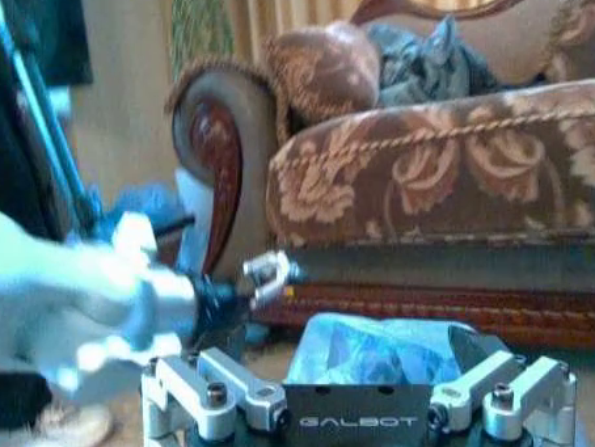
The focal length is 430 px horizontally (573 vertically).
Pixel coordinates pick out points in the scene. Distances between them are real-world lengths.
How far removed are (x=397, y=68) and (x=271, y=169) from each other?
0.657 metres

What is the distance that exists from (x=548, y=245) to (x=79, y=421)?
1034 millimetres

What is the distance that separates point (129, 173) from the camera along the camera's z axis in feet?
8.926

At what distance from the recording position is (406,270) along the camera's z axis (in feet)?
3.218

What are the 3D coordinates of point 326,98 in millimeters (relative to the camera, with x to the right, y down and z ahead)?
(76, -240, 1083)

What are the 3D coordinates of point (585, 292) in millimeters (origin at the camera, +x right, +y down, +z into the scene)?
(577, 105, 824)

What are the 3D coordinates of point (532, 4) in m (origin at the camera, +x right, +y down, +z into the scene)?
(0.871, -0.607, 1.499)

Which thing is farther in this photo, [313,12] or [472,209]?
[313,12]

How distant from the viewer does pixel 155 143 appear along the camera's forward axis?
9.542ft

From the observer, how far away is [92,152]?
250.2cm

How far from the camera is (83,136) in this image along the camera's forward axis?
8.044 feet

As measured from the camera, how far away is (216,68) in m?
1.130

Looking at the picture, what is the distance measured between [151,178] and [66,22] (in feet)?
2.878

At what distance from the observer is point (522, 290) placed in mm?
876

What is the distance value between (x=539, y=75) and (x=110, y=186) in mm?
2288

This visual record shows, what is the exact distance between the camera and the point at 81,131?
8.016 feet

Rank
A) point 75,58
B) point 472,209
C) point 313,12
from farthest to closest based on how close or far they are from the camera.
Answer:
1. point 313,12
2. point 75,58
3. point 472,209

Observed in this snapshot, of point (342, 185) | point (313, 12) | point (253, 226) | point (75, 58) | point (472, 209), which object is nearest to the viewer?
point (472, 209)

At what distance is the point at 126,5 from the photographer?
2.655 metres

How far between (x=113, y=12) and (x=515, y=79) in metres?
2.251

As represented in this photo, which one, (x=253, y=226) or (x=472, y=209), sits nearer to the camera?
(x=472, y=209)

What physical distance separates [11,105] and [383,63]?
3.686 ft

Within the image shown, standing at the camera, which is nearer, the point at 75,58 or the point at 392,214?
the point at 392,214
